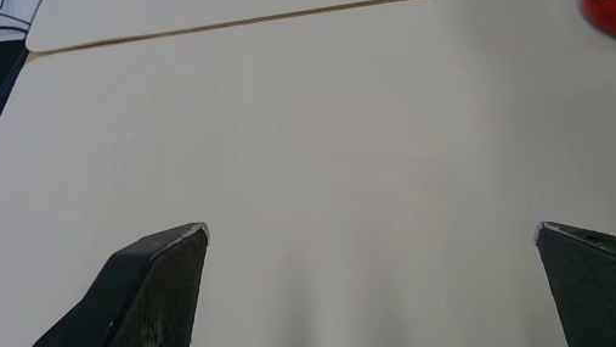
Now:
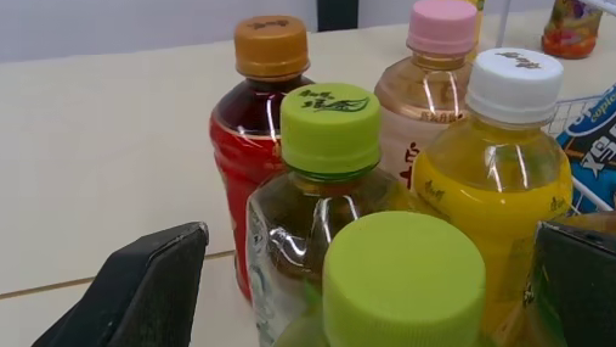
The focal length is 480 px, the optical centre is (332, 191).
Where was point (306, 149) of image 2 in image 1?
out of view
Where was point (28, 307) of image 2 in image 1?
[314, 27]
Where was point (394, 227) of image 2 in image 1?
out of view
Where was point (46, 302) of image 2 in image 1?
[332, 23]
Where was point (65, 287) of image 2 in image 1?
[347, 11]
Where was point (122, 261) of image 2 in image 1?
on the gripper
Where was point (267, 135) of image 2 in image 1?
out of view
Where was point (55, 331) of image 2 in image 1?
on the gripper
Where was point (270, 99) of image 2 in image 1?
out of view
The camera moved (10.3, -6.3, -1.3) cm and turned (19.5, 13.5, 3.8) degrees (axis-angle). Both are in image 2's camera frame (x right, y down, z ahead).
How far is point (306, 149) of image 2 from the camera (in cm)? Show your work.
In image 1: out of view, so can't triangulate
Depth ≈ 14.7 cm
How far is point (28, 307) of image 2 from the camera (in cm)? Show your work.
In image 1: (314, 27)
Lens distortion: small
Without the rotation = (314, 27) rotated by (-19.5, -13.5, -3.8) degrees = (195, 199)
Parallax in x = 195 - 28 = 167 px
Pixels from centre = 195 - 332 = -137 px
Depth = (focal length · move right - pixels from centre · move ahead) / parallax = (480 · 10.3 - (-137) · (-1.3)) / 167 = (4944 - 178.1) / 167 = 4765.9 / 167 = 28.5 cm
